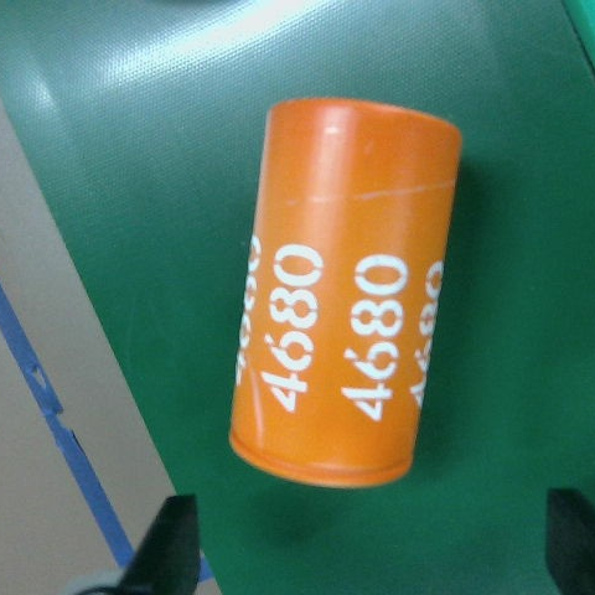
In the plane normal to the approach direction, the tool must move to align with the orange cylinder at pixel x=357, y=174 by 0.5 centimeters to the left and 8.7 centimeters up.
